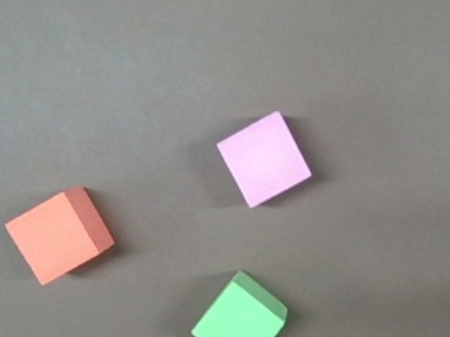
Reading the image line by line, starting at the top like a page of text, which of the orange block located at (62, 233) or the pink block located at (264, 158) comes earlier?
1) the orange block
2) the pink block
2) the pink block
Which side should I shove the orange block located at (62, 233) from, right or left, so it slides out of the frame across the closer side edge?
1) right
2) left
1) right
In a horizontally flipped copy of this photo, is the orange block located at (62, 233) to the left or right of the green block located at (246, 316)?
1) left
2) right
2) right
